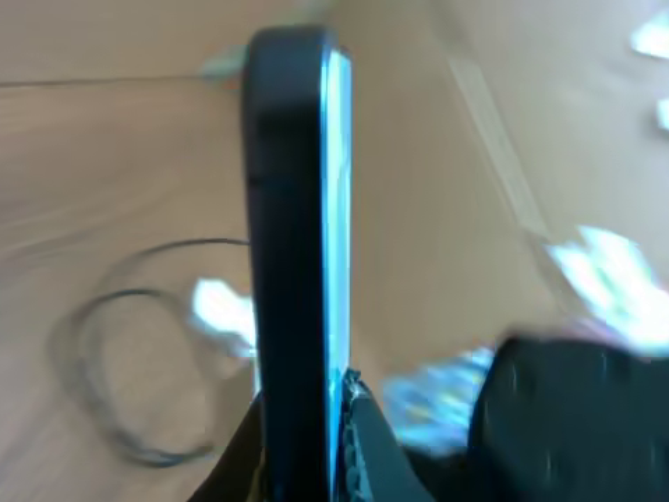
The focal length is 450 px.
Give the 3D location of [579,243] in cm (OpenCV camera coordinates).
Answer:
(48.4, -1.5, 94.1)

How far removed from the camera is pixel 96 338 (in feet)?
1.32

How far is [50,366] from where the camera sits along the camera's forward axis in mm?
352

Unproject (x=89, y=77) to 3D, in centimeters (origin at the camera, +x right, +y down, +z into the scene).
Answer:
(-30.3, -21.5, 53.5)

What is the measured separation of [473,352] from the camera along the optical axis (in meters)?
1.06

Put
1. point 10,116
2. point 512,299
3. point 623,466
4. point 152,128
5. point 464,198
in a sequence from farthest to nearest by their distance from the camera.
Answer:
1. point 512,299
2. point 464,198
3. point 152,128
4. point 10,116
5. point 623,466

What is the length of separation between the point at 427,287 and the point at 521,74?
0.46 meters

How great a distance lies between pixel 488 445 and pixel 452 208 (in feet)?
2.79

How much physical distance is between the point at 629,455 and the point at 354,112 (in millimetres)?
850

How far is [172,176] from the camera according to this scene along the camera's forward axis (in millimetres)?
616

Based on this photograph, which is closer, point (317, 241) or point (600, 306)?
point (317, 241)

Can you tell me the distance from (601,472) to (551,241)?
898mm

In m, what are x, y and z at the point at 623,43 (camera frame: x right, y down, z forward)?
(0.489, -0.352, 0.809)

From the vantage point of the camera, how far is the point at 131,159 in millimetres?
552

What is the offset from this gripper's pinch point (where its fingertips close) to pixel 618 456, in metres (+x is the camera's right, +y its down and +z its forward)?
(0.087, 0.023, 0.035)

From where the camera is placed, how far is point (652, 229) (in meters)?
0.91

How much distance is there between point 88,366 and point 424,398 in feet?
2.97

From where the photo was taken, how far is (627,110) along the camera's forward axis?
33.27 inches

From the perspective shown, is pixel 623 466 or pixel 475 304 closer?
pixel 623 466

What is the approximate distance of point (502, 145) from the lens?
2.938 ft

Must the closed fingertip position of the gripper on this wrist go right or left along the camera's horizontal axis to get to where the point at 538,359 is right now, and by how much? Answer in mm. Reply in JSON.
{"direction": "right", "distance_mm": 74}

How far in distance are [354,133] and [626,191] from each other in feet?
1.72

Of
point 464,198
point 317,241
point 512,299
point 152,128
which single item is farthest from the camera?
point 512,299

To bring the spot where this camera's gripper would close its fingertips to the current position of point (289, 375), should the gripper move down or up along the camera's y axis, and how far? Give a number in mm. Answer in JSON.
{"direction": "up", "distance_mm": 18}

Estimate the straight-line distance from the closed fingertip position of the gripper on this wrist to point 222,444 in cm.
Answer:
45.9

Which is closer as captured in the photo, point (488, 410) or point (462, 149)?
point (488, 410)

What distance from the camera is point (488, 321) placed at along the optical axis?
1.03m
